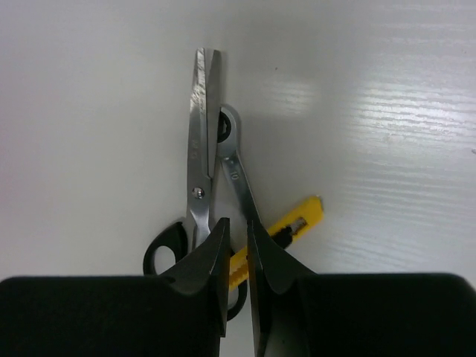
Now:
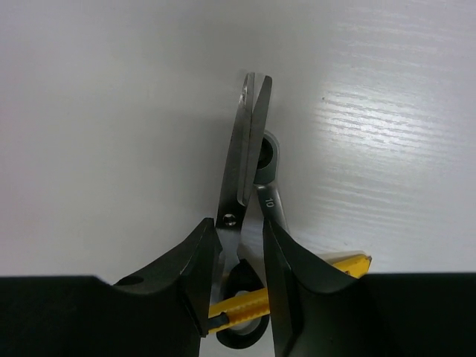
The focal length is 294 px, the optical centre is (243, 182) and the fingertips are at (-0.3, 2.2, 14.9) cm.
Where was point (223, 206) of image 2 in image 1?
[191, 181]
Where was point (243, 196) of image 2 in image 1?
[208, 170]
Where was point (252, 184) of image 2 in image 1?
[215, 157]
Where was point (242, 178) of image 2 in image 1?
[204, 153]
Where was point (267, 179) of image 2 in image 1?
[228, 153]
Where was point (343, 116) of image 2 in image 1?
[298, 84]
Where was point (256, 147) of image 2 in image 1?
[214, 122]
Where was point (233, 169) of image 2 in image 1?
[195, 146]
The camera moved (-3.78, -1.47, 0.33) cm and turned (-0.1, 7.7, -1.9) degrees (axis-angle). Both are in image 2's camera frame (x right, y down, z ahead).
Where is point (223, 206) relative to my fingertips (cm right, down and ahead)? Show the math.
Match in image 1: (191, 181)
Lens distortion: small
Without the rotation = (191, 181) rotated by (0.1, -7.7, 1.9) degrees = (149, 178)
Shift in x = 149 − 223 = -74 px
Pixels from centre = 149 − 243 = -94 px
Depth = (focal length × move right − pixels from centre × move ahead) / shift = (294 × (-3.78) − (-94) × 0.33) / (-74) = (-1111.32 − (-31.02)) / (-74) = -1080.3 / (-74) = 14.6 cm
Right of the camera = (x − centre x) × depth / focal length = (223 − 243) × 14.6 / 294 = -1.0 cm
Down from the camera = (y − centre y) × depth / focal length = (206 − 182) × 14.6 / 294 = 1.2 cm
From the fingertips = (right, down, depth) − fingertips = (-1.0, 1.2, 14.6) − (-0.3, 2.2, 14.9) = (-0.7, -1.0, -0.3) cm
Would closing now pinch that exact spot? maybe
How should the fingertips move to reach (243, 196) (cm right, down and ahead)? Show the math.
Match in image 1: (208, 170)
Lens distortion: small
Without the rotation = (208, 170) rotated by (0.1, -7.7, 1.9) degrees = (167, 167)
Shift in x = 167 − 243 = -76 px
Pixels from centre = 167 − 243 = -76 px
Depth = (focal length × move right − pixels from centre × move ahead) / shift = (294 × (-3.78) − (-76) × 0.33) / (-76) = (-1111.32 − (-25.08)) / (-76) = -1086.24 / (-76) = 14.3 cm
Right of the camera = (x − centre x) × depth / focal length = (243 − 243) × 14.3 / 294 = 0.0 cm
Down from the camera = (y − centre y) × depth / focal length = (196 − 182) × 14.3 / 294 = 0.7 cm
From the fingertips = (right, down, depth) − fingertips = (0.0, 0.7, 14.3) − (-0.3, 2.2, 14.9) = (0.3, -1.5, -0.6) cm
Would closing now pinch that exact spot? maybe
